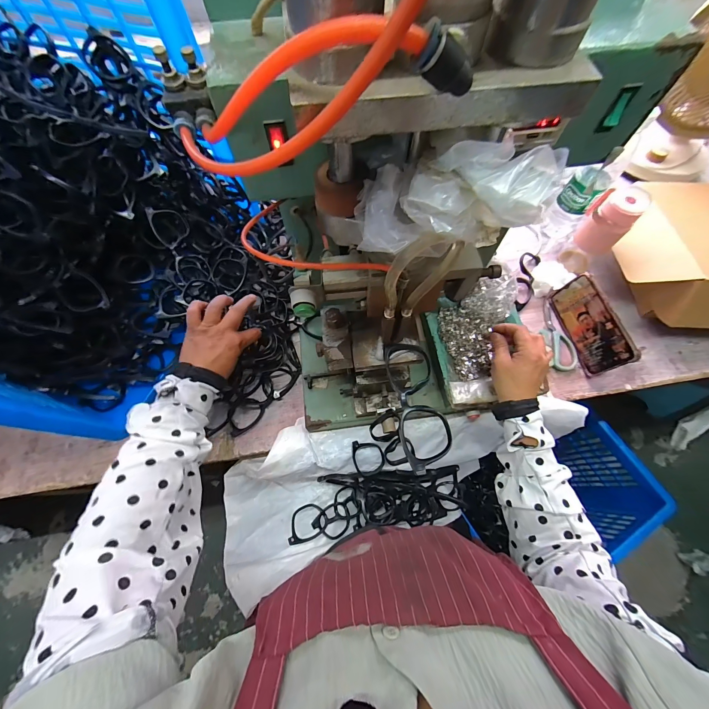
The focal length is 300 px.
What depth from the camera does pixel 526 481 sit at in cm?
37.3

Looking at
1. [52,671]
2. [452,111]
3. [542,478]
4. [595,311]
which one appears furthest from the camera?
[595,311]

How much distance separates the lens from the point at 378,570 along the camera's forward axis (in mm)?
273

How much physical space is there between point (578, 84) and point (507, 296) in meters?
0.386

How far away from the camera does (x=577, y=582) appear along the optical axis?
0.955 feet

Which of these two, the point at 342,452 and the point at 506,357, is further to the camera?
the point at 342,452

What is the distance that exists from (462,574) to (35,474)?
0.615 m

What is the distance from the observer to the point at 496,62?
0.423 feet

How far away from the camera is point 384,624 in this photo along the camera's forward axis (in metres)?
0.224

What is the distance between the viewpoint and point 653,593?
1005mm

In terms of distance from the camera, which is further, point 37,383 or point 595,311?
point 595,311

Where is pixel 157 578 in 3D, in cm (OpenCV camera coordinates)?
(-16.4, 18.7, 24.9)

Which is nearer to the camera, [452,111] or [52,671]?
[452,111]

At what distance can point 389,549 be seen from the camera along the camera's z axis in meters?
0.310

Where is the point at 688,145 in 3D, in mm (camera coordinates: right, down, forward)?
(752, -470, 673)

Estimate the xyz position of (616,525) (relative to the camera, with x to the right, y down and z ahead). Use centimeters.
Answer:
(69.3, 45.1, 79.0)

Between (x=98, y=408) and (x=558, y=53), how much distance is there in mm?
633

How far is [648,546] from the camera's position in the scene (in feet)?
3.458

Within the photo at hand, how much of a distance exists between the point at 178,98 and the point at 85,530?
1.150 ft

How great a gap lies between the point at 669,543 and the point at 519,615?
1.358m

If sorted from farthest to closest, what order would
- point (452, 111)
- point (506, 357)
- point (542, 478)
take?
point (506, 357), point (542, 478), point (452, 111)

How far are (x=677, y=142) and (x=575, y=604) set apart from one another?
3.231ft

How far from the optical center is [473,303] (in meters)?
0.481
